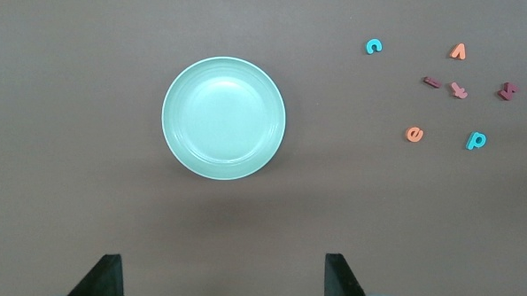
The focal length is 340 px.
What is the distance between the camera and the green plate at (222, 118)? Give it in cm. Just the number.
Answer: 57
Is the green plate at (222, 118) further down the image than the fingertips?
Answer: no
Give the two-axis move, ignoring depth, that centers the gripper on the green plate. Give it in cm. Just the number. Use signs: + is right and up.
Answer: (-3, 5)
